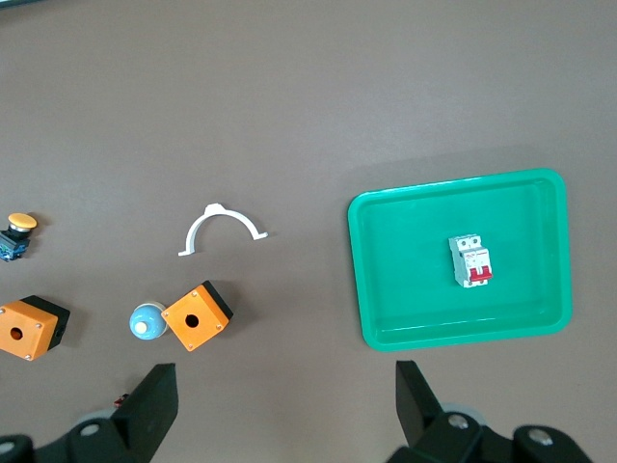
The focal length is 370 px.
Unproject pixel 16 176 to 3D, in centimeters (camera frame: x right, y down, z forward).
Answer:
(-50.4, -9.8, 63.3)

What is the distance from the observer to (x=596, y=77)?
0.559 metres

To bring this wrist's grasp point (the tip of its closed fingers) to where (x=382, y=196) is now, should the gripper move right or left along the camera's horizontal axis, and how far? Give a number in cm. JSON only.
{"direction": "right", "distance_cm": 12.2}

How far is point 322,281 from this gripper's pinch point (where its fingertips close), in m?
0.464

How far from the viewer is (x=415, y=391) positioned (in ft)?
0.404

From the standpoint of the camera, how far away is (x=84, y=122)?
61.5 centimetres

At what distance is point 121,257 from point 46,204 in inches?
6.19

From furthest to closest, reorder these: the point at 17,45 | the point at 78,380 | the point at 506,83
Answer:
1. the point at 78,380
2. the point at 17,45
3. the point at 506,83

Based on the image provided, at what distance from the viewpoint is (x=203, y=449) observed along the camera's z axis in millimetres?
682

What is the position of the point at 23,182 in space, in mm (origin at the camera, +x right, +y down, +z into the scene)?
(-493, -86, 634)

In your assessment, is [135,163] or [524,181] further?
[135,163]

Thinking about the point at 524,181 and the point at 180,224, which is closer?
the point at 524,181

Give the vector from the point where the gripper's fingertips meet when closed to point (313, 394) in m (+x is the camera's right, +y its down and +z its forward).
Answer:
(0.016, 0.224, 0.491)

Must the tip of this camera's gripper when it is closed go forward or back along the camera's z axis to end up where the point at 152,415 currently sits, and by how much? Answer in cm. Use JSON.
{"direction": "back", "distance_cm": 3.8}

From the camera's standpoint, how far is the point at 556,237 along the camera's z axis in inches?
22.40

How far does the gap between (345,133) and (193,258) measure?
1.077ft

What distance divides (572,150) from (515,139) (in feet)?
0.294

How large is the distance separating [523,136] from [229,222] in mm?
488

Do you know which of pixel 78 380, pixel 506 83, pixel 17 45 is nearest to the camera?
pixel 506 83

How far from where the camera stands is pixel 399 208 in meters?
0.604

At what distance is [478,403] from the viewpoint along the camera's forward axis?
25.13 inches

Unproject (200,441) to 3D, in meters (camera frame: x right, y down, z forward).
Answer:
(-0.204, 0.383, 0.680)

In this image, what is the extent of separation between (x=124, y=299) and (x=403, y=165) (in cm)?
52.8

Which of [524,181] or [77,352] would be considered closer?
[524,181]

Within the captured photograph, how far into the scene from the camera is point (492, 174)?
0.584 m

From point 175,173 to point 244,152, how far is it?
0.120m

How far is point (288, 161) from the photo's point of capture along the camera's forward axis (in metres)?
0.604
